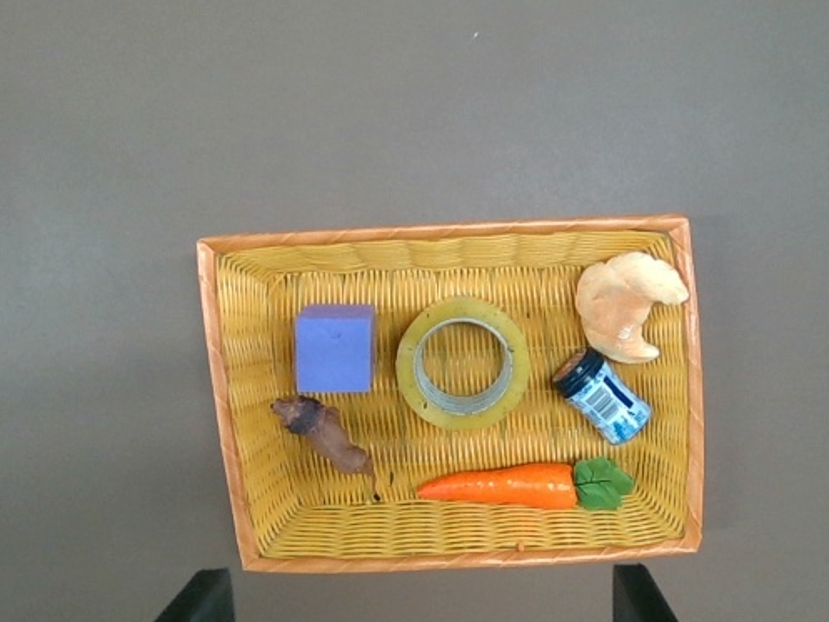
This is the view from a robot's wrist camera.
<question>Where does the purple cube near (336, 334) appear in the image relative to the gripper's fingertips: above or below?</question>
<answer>Above.</answer>
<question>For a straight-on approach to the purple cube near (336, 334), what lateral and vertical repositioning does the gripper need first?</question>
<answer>Left by 9.1 centimeters, then up by 2.4 centimeters.</answer>
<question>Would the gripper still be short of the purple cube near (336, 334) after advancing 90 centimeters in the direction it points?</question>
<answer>Nope.</answer>
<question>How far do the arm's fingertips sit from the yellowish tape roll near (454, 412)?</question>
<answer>38.4 centimeters.</answer>
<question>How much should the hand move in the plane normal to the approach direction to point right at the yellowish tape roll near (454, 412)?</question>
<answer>Right by 0.3 centimeters, then down by 4.5 centimeters.</answer>
